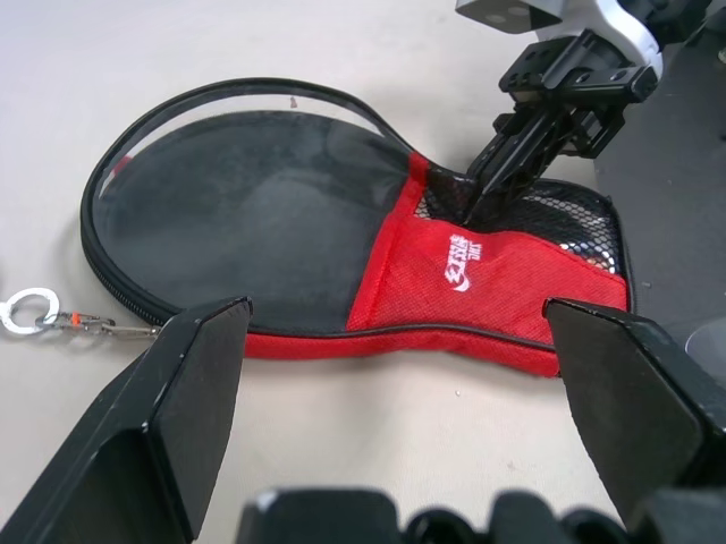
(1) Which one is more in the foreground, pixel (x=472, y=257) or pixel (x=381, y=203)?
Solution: pixel (x=472, y=257)
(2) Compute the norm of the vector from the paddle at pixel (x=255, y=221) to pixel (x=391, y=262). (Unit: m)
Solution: 0.074m
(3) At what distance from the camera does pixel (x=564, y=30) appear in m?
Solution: 0.215m
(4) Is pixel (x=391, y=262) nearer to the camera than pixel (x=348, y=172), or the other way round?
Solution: pixel (x=391, y=262)
